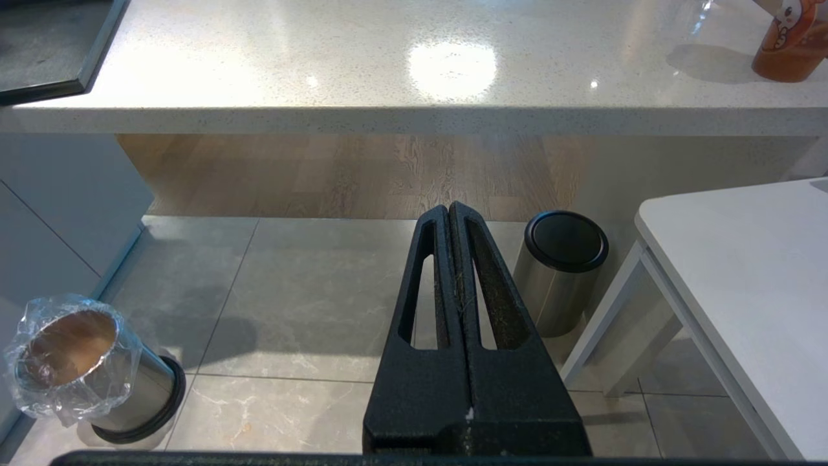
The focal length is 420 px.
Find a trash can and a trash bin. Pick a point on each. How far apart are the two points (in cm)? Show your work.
Trash can: pixel (565, 248), depth: about 101.2 cm
Trash bin: pixel (65, 386), depth: about 81.1 cm
Gap across the image: about 108.8 cm
Depth gap = 101.2 - 81.1 = 20.1 cm
Distance = sqrt(gap across the image^2 + depth gap^2) = sqrt(108.8^2 + 20.1^2) = 110.6 cm
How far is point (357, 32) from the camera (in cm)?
61.3
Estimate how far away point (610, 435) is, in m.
1.00
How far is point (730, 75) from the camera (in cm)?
50.0
